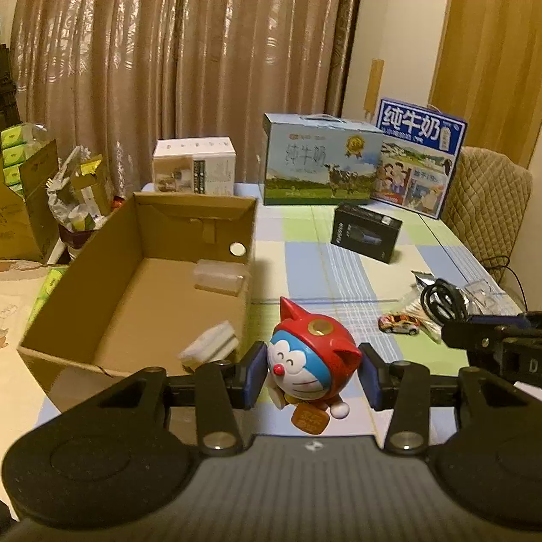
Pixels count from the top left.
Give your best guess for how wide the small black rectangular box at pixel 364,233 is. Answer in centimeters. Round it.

9 centimeters.

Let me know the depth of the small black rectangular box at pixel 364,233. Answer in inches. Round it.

23 inches.

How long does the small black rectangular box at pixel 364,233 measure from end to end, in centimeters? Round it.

13 centimeters.

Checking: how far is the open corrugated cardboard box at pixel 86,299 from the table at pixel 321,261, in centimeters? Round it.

40 centimeters.

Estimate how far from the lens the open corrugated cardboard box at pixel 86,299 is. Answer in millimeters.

317 millimeters.

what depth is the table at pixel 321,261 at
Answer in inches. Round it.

23 inches.

